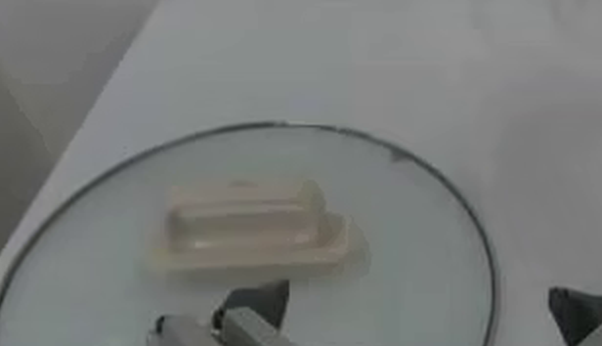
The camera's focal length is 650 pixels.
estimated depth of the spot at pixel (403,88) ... 0.517 meters
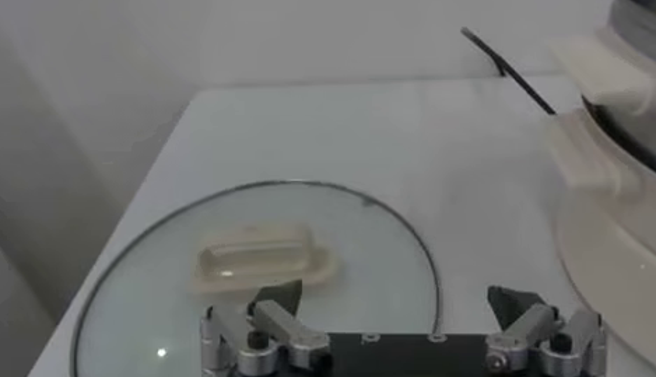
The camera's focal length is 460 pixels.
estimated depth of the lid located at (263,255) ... 0.351 meters
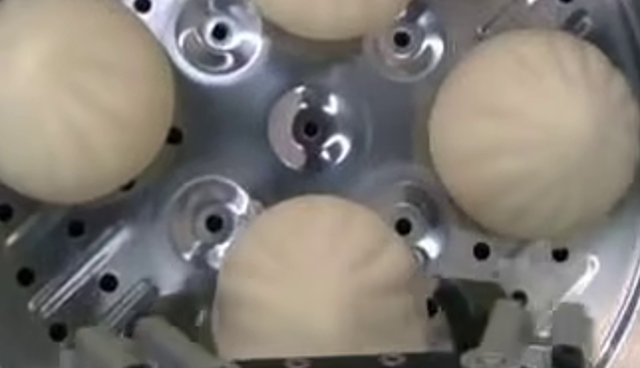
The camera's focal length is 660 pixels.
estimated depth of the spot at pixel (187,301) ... 0.240 meters
